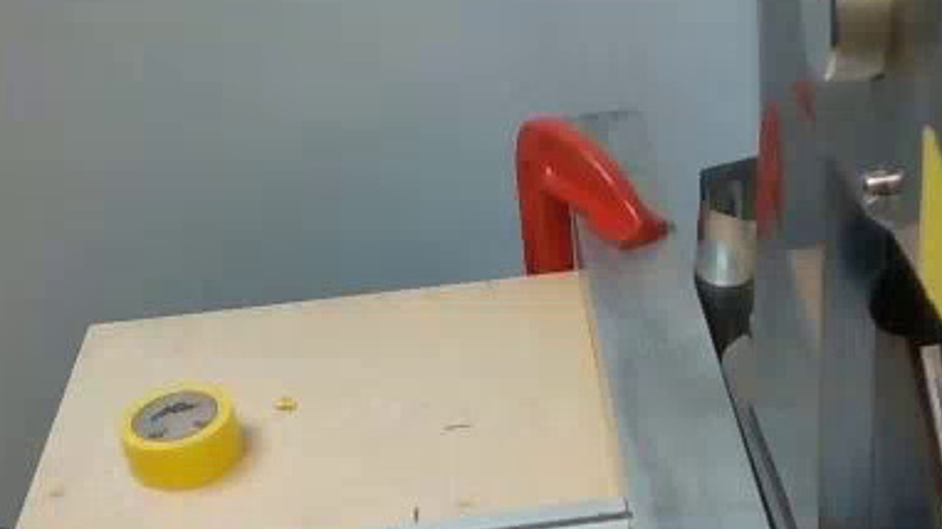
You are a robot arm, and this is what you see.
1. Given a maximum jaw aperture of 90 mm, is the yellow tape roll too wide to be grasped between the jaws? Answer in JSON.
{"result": false}
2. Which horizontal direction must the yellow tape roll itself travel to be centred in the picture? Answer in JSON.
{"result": "right"}
